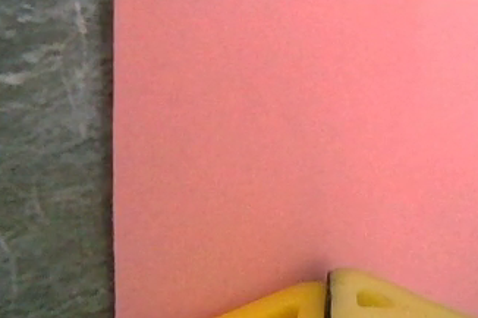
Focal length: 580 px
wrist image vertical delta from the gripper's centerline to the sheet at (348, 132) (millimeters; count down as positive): -26
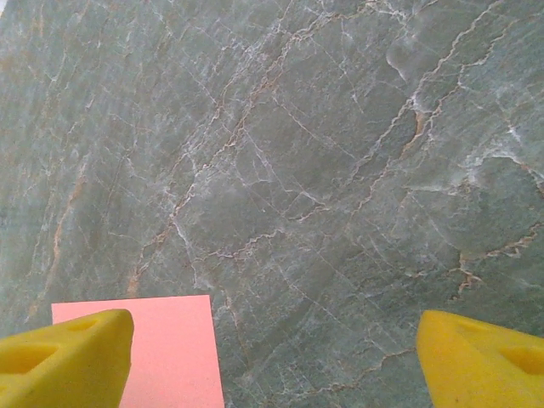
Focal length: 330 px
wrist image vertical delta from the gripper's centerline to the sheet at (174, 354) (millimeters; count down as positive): 90
